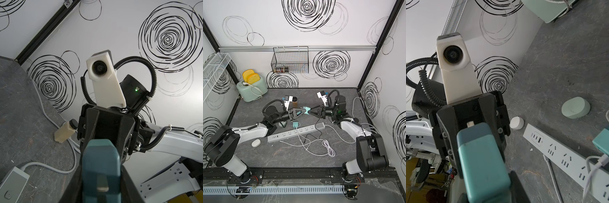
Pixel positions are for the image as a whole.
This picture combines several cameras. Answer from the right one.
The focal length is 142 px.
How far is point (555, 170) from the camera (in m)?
0.329
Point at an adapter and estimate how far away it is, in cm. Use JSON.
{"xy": [481, 160], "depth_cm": 8.7}
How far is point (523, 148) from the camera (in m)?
0.451
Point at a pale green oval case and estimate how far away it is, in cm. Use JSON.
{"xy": [575, 108], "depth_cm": 35.7}
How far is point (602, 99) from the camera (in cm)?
33.0
